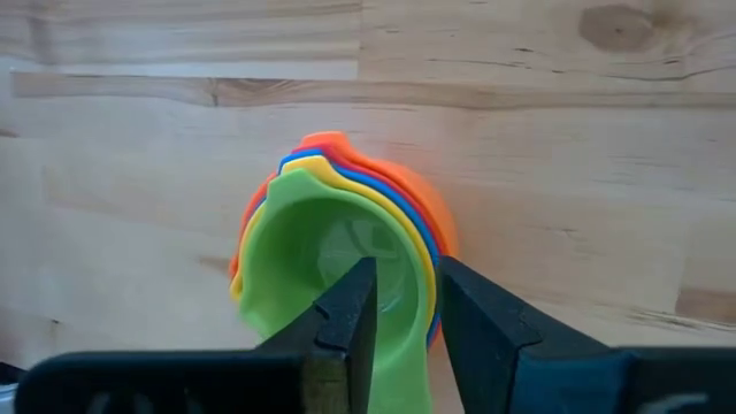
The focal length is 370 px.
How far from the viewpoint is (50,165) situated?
0.842ft

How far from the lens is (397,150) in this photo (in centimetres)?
18.0

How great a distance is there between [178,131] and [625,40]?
226 millimetres

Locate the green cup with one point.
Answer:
(334, 248)

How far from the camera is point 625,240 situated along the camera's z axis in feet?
0.511

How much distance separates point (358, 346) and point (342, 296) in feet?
0.044

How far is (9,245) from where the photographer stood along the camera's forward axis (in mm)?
284

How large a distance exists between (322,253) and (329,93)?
0.264 feet

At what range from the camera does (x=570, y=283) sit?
0.541 ft

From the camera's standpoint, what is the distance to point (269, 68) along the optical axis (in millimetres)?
194

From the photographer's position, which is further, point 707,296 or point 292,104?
point 292,104

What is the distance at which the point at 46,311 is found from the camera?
284 mm

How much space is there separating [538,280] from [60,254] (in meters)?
0.318

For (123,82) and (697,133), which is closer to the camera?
(697,133)

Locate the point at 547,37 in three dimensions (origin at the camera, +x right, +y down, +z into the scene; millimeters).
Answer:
(70, -70, 153)

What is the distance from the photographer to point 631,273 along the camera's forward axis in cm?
15.7

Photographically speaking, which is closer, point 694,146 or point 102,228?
point 694,146

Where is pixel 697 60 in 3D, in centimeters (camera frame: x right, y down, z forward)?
(12.0, -5.5, 13.9)
